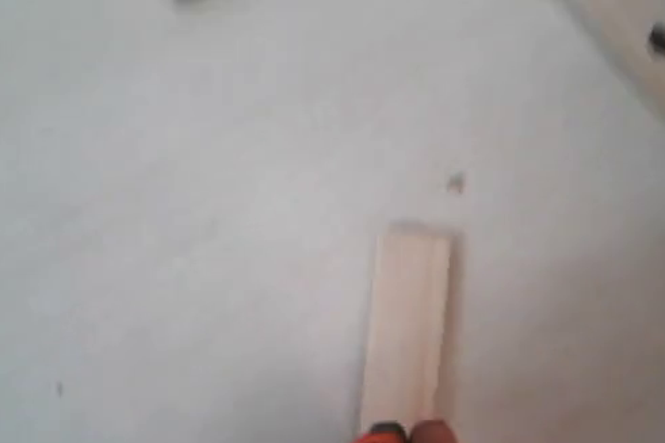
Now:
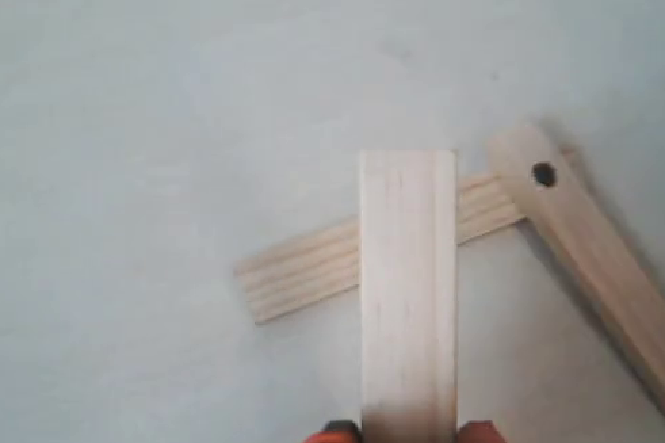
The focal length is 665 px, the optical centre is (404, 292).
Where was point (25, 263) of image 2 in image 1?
out of view
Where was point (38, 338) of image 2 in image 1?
out of view
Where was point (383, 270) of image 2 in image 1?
moved
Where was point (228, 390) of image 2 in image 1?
[156, 92]
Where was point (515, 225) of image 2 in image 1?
out of view
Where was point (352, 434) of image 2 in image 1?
on the gripper
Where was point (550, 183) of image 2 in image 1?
out of view
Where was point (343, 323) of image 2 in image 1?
[273, 19]
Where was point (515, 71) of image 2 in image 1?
out of view
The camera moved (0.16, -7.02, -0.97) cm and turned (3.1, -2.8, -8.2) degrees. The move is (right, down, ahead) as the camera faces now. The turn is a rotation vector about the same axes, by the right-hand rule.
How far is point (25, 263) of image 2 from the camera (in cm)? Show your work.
Same point in image 1: out of view, so can't triangulate
Depth ≈ 16.8 cm
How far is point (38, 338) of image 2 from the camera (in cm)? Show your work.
Same point in image 1: out of view, so can't triangulate
Depth ≈ 16.4 cm
